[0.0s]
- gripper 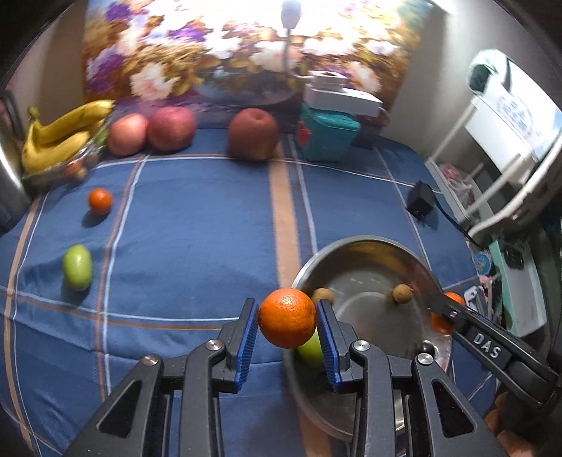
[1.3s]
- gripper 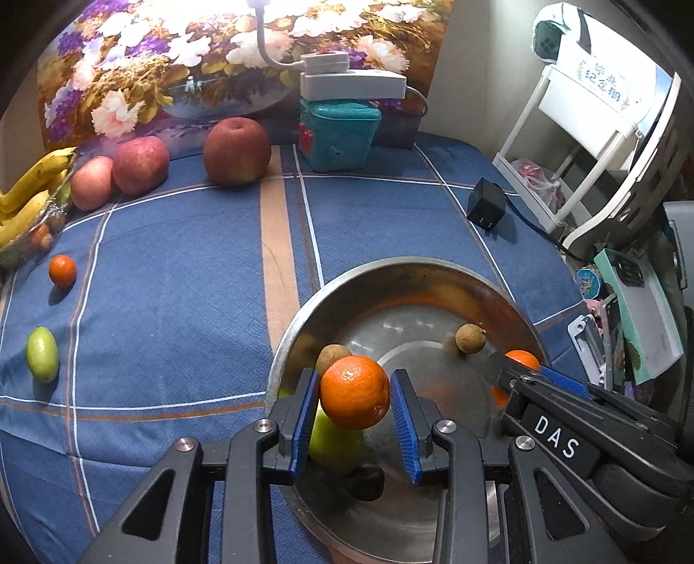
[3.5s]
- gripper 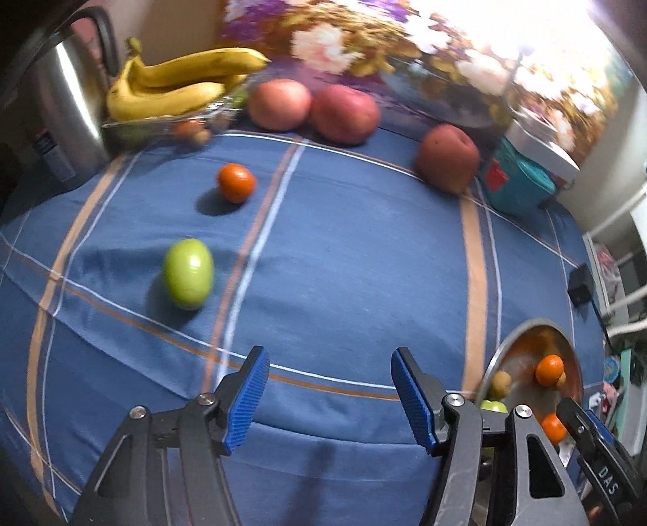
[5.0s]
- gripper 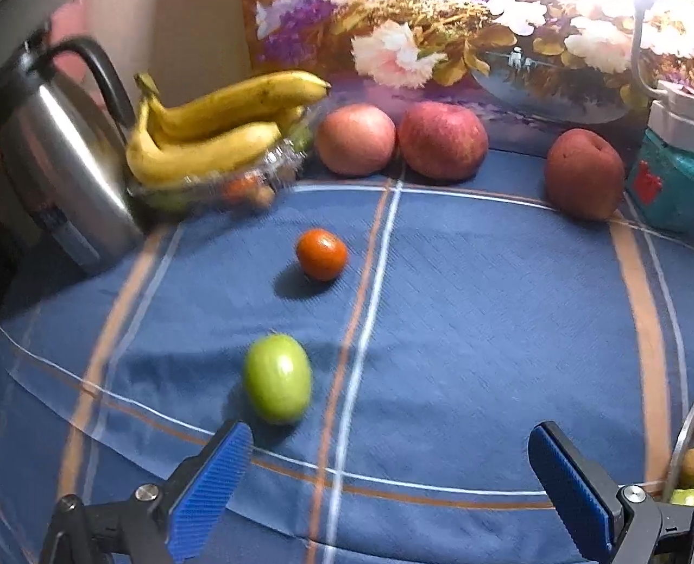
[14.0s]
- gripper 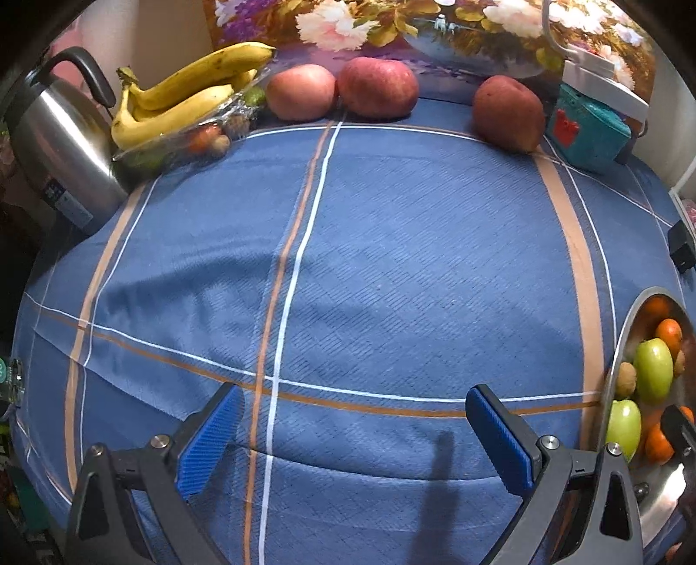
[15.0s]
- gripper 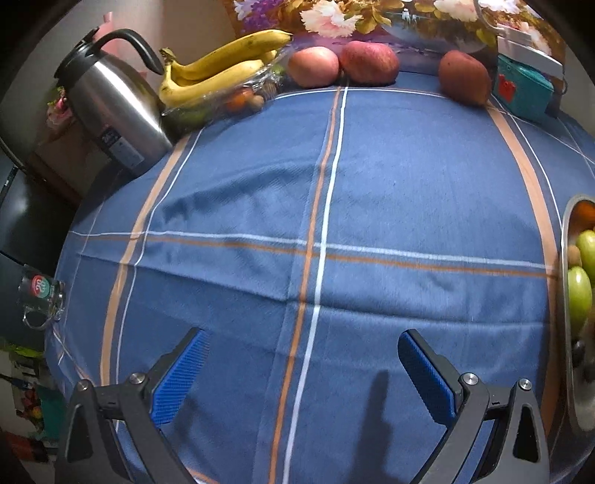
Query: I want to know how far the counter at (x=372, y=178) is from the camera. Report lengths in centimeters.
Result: Roughly 17.1 centimetres
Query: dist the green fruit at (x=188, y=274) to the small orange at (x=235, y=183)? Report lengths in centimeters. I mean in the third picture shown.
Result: Roughly 8.7 centimetres
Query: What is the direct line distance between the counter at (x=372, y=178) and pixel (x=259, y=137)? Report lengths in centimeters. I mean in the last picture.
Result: Roughly 14.0 centimetres
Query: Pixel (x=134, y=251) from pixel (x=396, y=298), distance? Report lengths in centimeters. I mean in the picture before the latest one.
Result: Roughly 23.6 centimetres
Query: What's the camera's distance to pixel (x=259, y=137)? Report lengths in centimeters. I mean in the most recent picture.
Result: Roughly 22.8 centimetres
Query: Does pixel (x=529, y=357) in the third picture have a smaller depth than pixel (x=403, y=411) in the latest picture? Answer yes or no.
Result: No
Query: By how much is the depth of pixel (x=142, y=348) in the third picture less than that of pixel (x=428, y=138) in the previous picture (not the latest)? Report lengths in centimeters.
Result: 5.1 centimetres
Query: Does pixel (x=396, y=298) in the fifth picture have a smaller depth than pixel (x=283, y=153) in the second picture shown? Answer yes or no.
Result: Yes
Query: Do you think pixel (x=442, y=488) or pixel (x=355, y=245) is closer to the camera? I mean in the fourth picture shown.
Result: Pixel (x=442, y=488)
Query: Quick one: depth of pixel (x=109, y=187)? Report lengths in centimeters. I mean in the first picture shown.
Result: Roughly 22.3 centimetres
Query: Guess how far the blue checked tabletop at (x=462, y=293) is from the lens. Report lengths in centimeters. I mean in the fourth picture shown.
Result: Roughly 21.1 centimetres
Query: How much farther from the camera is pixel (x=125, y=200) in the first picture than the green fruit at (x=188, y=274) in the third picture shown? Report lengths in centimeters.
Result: 7.7 centimetres
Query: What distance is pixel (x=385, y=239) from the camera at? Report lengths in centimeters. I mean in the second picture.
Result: Roughly 25.0 centimetres
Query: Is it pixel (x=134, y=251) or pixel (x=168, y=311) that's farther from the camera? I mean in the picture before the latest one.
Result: Pixel (x=134, y=251)
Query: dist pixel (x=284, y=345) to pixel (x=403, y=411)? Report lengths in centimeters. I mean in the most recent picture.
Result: Roughly 8.9 centimetres
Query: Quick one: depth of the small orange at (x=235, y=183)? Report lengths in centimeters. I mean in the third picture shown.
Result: Roughly 18.3 centimetres
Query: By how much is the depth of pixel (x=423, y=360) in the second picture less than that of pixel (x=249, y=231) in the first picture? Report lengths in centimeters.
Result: 3.7 centimetres
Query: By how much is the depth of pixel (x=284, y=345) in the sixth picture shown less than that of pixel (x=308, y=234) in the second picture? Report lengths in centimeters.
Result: 9.1 centimetres
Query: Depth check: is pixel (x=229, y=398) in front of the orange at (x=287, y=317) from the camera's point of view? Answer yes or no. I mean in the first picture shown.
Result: No
